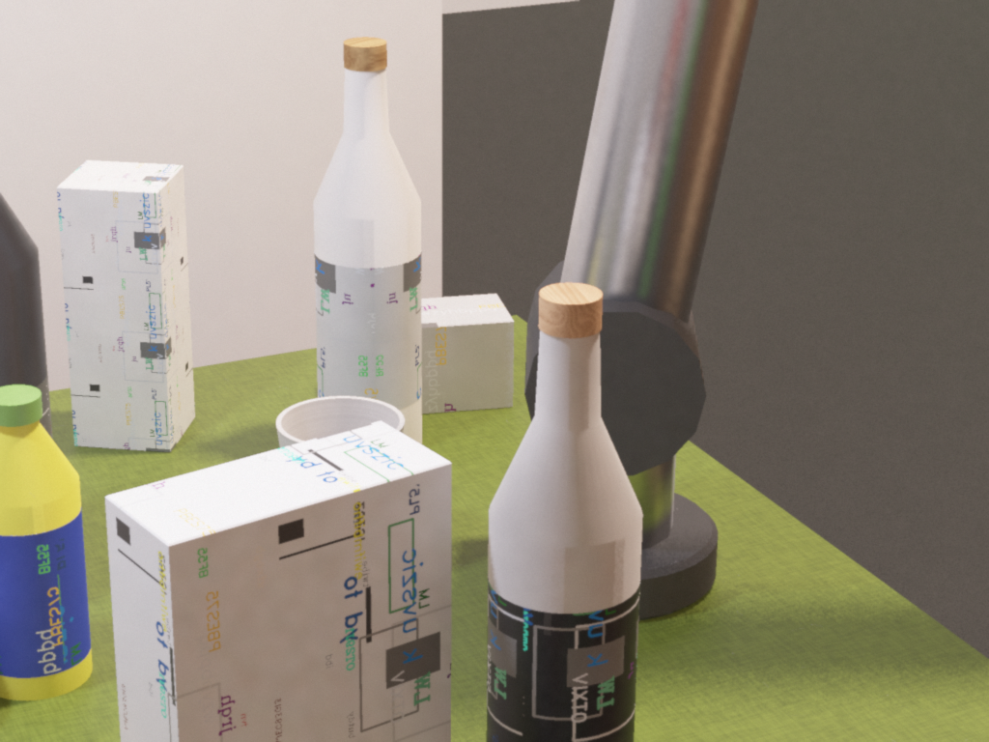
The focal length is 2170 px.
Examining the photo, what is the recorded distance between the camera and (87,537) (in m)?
1.452

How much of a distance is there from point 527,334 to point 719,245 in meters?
3.088

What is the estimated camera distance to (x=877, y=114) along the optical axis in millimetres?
5377

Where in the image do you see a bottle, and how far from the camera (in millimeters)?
[564, 553], 1036 millimeters

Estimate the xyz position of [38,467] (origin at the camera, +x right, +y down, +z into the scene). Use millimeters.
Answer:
(-256, 54, 1218)

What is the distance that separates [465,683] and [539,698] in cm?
21.6

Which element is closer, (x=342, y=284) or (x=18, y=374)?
(x=18, y=374)

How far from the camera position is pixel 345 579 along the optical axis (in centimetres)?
104.4

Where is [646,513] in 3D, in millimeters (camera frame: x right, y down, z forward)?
(95, 89, 1358)

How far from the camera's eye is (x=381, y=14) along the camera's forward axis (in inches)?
74.66

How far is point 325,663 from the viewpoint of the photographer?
3.456ft

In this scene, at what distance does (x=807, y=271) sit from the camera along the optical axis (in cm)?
428.9

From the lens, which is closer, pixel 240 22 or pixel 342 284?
pixel 342 284

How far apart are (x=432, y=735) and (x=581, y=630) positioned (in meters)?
0.113

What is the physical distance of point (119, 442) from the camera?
62.31 inches

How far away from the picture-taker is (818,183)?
4.840m

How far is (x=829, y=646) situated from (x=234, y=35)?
810mm

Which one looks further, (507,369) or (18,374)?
(507,369)
